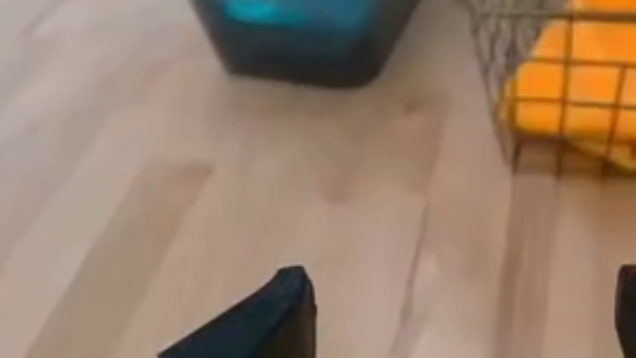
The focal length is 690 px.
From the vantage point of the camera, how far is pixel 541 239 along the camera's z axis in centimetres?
36.0

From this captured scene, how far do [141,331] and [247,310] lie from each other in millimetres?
297

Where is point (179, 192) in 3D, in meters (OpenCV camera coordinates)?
(-0.084, 0.009, 0.438)

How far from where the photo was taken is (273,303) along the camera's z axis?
9.1 centimetres

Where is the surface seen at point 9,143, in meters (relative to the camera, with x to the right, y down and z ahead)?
(-0.210, -0.024, 0.502)

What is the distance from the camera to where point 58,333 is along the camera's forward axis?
1.232 feet

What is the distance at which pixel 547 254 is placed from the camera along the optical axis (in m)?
0.353

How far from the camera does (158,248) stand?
40.7cm

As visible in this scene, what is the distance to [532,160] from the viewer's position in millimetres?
401

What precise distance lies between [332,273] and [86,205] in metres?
0.170

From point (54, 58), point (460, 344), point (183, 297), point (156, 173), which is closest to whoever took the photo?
point (460, 344)

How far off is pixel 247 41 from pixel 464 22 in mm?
164

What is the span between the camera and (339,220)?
0.396 m

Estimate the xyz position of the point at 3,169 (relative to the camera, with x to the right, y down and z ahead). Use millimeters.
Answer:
(-207, -6, 483)

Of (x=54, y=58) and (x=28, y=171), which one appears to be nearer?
(x=28, y=171)

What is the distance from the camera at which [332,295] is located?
0.360 m

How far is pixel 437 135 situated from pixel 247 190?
0.402 feet

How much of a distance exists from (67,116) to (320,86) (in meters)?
0.183

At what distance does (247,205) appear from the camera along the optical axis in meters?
0.418

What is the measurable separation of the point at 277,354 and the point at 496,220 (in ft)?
1.012

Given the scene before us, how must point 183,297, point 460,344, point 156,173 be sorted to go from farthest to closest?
point 156,173 → point 183,297 → point 460,344

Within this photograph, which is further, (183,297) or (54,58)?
(54,58)
